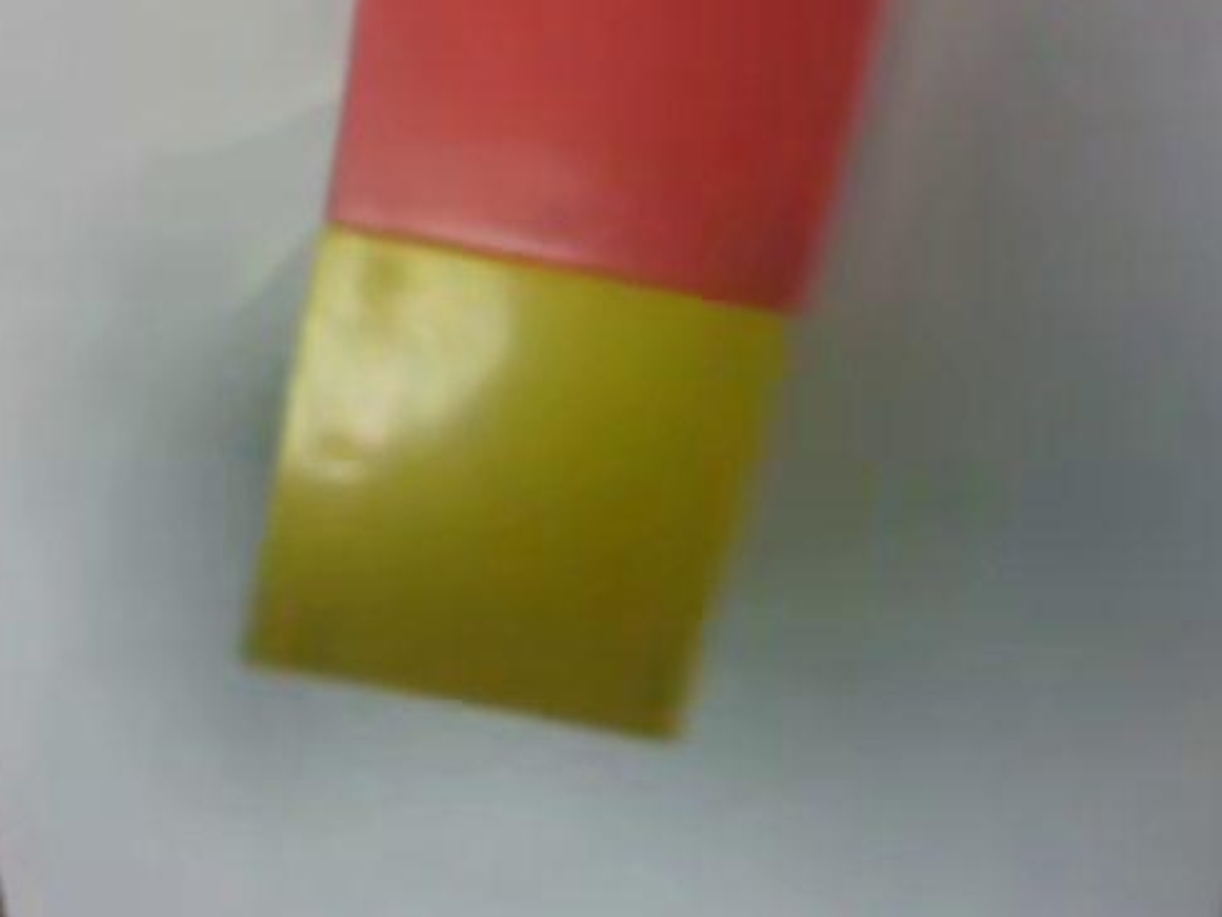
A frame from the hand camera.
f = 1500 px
width of the yellow block at <518, 443> in scene (cm)	3.9
distance between the red block at <618, 13> and the yellow block at <518, 443> (cm)	3.6
